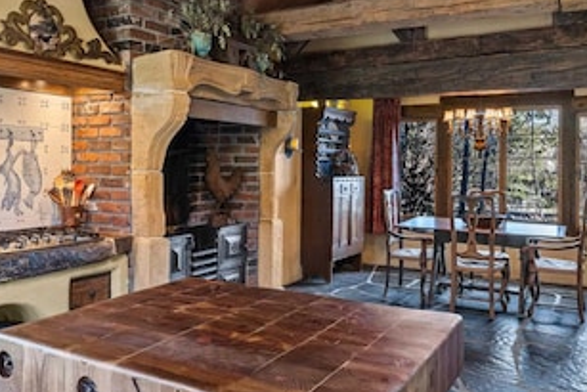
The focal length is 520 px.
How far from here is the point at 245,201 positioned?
4661mm

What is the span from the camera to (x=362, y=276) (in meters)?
6.28

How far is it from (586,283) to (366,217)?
8.84 feet

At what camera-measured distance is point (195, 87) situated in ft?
11.4

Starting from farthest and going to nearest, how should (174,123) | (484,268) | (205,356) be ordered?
1. (484,268)
2. (174,123)
3. (205,356)

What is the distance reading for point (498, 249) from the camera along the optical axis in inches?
192

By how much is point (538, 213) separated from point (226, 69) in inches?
169

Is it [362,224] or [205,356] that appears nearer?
[205,356]

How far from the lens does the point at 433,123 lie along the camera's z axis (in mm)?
6670

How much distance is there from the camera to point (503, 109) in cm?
564

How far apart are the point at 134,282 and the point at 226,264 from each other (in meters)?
1.07

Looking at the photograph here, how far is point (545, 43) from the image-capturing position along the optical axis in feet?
14.6

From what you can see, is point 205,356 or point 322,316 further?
point 322,316

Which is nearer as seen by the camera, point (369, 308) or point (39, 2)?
point (369, 308)

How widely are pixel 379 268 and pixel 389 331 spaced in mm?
5419

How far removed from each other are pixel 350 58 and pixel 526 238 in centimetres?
249

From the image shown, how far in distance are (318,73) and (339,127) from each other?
2.84 feet

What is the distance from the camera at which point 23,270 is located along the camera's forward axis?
266 centimetres

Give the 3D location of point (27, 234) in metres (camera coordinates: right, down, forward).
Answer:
(-1.56, 0.22, 3.22)

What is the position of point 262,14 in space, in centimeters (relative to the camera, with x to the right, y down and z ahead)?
(-25, -162, 464)

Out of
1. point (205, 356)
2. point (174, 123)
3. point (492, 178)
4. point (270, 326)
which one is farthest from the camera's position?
point (492, 178)

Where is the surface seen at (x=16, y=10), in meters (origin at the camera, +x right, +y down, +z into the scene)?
(-1.46, -0.99, 2.86)

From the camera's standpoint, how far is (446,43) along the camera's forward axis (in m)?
4.94
